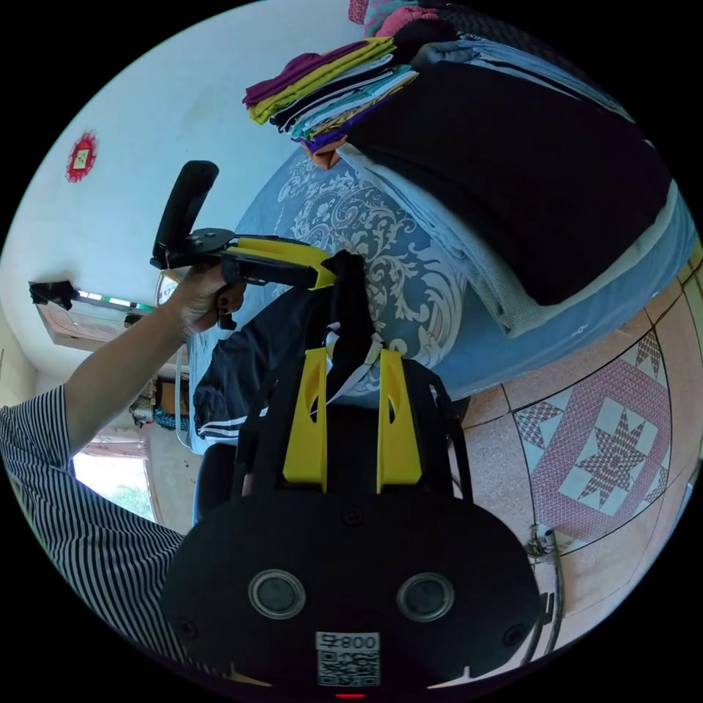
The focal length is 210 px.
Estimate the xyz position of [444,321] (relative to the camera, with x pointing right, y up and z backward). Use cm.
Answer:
(9.0, 3.8, -19.6)

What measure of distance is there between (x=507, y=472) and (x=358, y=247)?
0.887 meters

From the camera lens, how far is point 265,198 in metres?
0.688

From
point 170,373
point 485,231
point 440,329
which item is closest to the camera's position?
point 485,231

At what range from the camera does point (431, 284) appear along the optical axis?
0.204 m

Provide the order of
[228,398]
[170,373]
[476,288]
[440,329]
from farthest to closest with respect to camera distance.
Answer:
[170,373] > [228,398] > [440,329] > [476,288]

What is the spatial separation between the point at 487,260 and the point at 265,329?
40.8 centimetres

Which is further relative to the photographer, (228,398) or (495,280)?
(228,398)

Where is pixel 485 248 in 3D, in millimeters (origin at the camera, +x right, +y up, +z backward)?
(86, 72, -108)

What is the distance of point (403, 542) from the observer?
3.8 centimetres

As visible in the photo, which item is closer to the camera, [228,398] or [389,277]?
[389,277]

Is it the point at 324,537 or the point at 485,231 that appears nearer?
the point at 324,537

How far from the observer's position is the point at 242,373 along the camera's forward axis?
0.466 m

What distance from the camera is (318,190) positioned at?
40.9cm

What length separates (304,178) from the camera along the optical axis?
0.484 meters

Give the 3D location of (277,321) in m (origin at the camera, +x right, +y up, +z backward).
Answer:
(-0.150, 0.072, -0.375)

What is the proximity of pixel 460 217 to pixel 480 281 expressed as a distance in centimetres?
5.4

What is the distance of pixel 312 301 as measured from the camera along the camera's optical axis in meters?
0.298

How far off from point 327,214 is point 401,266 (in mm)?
247

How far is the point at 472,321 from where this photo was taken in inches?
7.12

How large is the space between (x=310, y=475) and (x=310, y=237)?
17.51 inches

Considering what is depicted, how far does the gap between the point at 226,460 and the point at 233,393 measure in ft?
0.981

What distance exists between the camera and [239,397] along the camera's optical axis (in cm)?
45.5
